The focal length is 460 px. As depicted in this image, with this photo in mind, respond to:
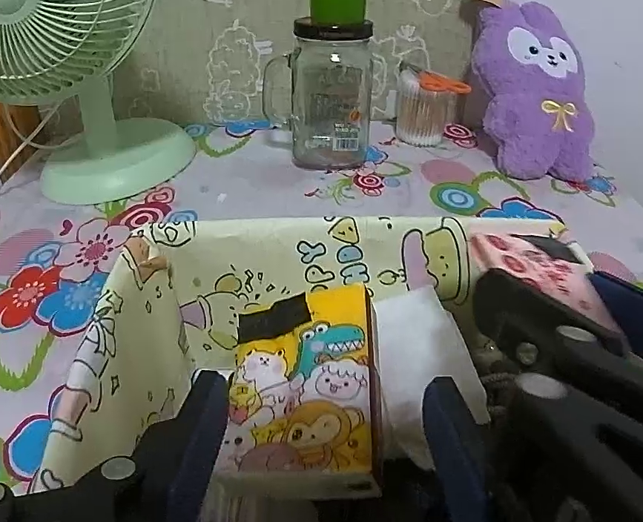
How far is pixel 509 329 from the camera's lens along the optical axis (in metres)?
0.10

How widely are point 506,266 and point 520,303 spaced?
0.070 feet

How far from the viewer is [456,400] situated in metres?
0.10

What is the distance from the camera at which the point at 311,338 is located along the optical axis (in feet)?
0.47

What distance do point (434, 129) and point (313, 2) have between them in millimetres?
198

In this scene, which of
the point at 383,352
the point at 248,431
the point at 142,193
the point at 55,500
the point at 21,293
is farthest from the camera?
the point at 142,193

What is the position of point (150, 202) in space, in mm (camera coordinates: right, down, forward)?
(-153, -53, 387)

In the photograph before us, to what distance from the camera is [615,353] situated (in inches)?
3.06

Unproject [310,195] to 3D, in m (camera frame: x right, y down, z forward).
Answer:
(-0.010, -0.057, 0.395)

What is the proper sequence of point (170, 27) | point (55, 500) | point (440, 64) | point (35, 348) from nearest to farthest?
point (55, 500) < point (35, 348) < point (170, 27) < point (440, 64)

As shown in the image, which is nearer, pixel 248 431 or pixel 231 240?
pixel 248 431

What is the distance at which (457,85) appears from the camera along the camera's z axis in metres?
0.43

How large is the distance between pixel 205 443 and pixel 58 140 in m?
0.56

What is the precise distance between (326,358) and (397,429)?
0.122 ft

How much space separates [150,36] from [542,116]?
0.44 m

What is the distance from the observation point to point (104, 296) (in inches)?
5.75

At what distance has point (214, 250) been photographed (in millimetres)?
183

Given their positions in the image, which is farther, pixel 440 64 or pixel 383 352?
pixel 440 64

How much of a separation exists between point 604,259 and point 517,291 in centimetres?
29.2

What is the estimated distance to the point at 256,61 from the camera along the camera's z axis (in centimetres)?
49.7

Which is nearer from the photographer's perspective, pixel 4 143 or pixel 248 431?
pixel 248 431

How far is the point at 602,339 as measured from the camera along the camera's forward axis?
0.265 feet

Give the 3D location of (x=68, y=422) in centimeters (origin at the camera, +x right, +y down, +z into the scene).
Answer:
(-7.1, 4.5, 10.9)
